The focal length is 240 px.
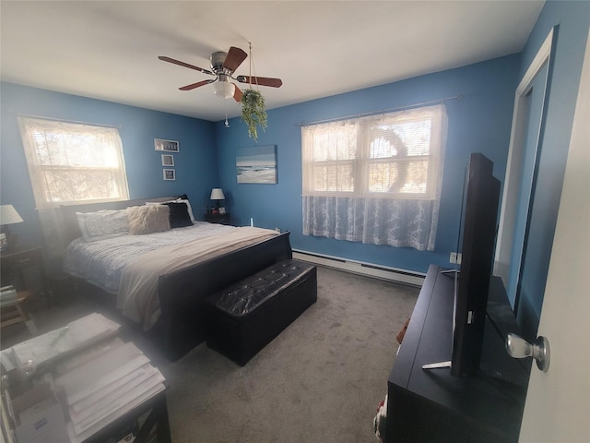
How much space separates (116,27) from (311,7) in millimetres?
1418

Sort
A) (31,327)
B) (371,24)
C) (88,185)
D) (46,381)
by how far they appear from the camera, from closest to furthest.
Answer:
1. (46,381)
2. (371,24)
3. (31,327)
4. (88,185)

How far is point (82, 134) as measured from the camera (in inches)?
123

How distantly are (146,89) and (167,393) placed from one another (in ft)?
10.5

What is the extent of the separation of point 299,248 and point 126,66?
3133mm

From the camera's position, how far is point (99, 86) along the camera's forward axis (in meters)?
2.77

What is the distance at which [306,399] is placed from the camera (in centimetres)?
152

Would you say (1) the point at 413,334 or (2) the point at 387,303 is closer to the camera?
(1) the point at 413,334

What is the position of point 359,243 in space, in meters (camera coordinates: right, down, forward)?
(0.92, 0.31, 3.37)

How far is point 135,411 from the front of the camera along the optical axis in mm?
965

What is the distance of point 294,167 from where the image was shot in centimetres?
382

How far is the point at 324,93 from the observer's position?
126 inches

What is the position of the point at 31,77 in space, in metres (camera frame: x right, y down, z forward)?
(-2.76, -1.50, 2.48)

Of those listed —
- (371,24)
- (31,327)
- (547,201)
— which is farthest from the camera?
(31,327)

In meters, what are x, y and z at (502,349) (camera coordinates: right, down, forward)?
(0.92, 0.57, 1.05)

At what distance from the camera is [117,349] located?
120 cm

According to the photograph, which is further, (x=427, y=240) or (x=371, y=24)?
(x=427, y=240)

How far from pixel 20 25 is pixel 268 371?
9.89 feet

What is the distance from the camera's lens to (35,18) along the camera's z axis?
1606 mm

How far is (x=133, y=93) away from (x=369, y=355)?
395 cm

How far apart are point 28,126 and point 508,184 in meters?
5.09

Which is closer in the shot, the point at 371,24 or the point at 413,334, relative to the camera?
the point at 413,334

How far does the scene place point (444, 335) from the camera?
1.17 m
